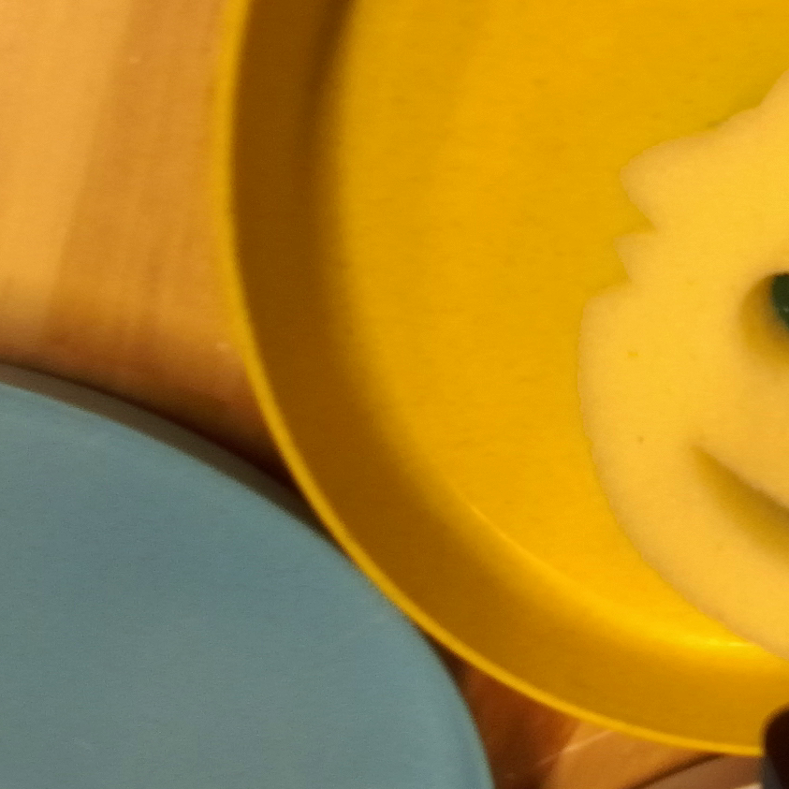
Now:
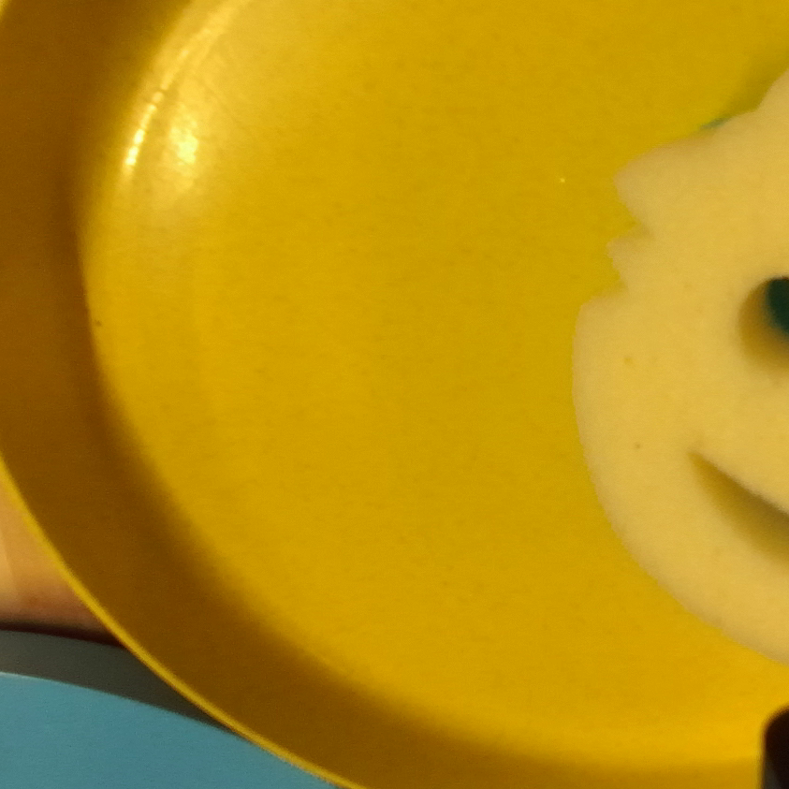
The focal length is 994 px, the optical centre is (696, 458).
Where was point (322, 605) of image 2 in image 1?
[458, 407]
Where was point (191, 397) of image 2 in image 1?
[427, 95]
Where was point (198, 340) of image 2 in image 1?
[473, 23]
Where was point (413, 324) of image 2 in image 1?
[723, 72]
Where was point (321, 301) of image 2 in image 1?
[637, 15]
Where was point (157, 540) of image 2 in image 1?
[310, 271]
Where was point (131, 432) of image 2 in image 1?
[332, 123]
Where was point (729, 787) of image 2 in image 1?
out of view
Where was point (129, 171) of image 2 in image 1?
out of view
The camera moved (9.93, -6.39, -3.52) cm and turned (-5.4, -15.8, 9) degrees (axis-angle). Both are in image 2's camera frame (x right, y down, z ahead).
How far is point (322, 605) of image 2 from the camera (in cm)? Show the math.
Same point in image 1: (458, 407)
Lens distortion: small
Without the rotation = (458, 407) rotated by (5.4, 15.8, -9) degrees = (723, 331)
Disparity in x = 723 - 322 = 401 px
Pixels from centre = 723 - 696 = 27 px
Depth = (focal length × move right - pixels from centre × move ahead) / disparity = (994 × 9.93 - 27 × (-3.52)) / 401 = (9870.42 - (-95.04)) / 401 = 9965.46 / 401 = 24.9 cm
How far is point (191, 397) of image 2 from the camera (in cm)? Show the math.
Same point in image 1: (427, 95)
Lens distortion: small
Without the rotation = (427, 95) rotated by (5.4, 15.8, -9) degrees = (642, 29)
Disparity in x = 642 - 191 = 451 px
Pixels from centre = 642 - 696 = -54 px
Depth = (focal length × move right - pixels from centre × move ahead) / disparity = (994 × 9.93 - (-54) × (-3.52)) / 451 = (9870.42 - 190.08) / 451 = 9680.34 / 451 = 21.5 cm
